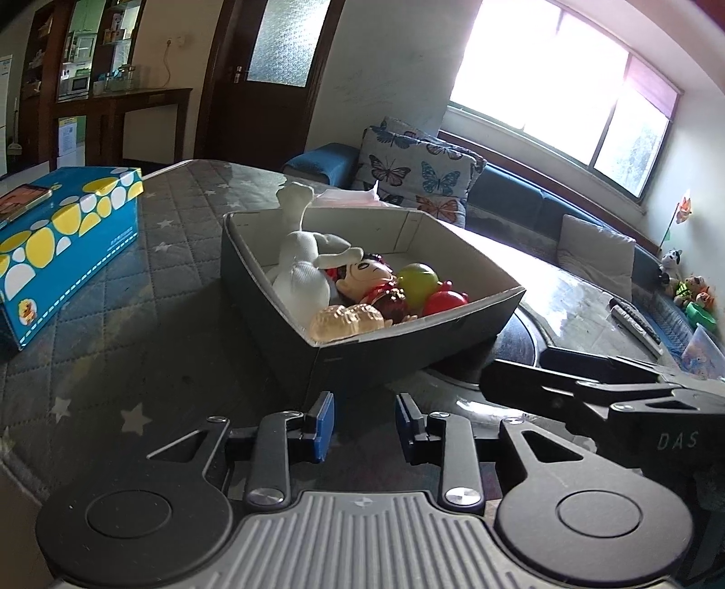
Find the dark box. Give the pixel, then the depth in m. Answer: <362, 357>, 0.21m
Of the green ball-shaped toy and point <219, 414>, which one is farther from the camera? Answer: the green ball-shaped toy
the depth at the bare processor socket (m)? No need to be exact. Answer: I can't find the bare processor socket in this picture.
Where in the image do you see the quilted table, and how far from the camera (in m)? Answer: <149, 345>, 0.23m
